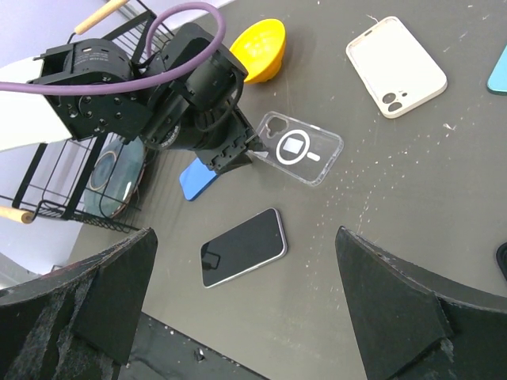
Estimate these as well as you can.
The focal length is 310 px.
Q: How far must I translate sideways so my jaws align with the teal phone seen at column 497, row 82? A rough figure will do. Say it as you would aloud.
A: Right ten inches.
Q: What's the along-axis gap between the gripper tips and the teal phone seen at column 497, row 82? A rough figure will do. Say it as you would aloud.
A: Eight inches.
